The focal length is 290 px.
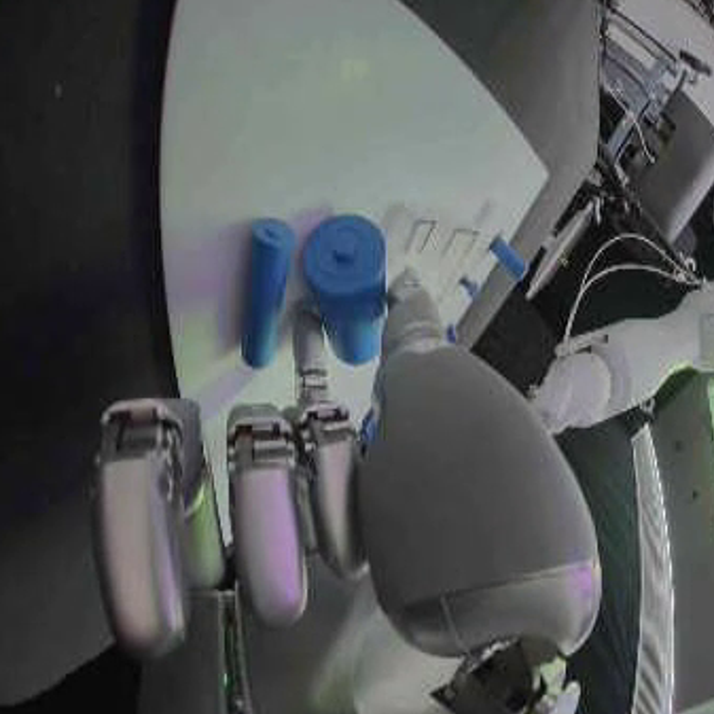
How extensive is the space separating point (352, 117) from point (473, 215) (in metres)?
0.158

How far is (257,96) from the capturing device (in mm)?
68

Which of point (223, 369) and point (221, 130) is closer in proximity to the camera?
point (221, 130)

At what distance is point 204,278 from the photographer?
0.092 meters

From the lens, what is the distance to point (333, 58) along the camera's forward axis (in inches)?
2.88

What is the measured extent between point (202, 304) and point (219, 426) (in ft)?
0.240

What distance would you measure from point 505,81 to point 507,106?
0.020 m

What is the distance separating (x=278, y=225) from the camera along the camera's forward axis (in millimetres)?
97

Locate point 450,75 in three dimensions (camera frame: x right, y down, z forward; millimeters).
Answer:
(41, -107, 106)

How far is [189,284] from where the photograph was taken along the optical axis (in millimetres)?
89

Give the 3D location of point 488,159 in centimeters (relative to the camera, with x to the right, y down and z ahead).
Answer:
(9.2, -11.6, 17.5)

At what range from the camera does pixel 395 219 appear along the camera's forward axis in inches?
5.82

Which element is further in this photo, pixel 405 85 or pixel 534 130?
pixel 534 130

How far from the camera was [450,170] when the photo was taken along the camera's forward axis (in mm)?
154

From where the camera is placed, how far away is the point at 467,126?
0.450ft

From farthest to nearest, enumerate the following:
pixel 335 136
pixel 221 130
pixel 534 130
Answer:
pixel 534 130 → pixel 335 136 → pixel 221 130

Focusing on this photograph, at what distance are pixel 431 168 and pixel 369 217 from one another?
0.147 ft

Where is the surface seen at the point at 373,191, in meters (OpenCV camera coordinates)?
(0.007, -0.062, 0.125)

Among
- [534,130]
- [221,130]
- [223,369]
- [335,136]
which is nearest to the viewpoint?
[221,130]

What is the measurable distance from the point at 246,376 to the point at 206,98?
0.105m

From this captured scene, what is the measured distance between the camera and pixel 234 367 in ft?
0.429

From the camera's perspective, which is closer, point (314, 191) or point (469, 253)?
point (314, 191)
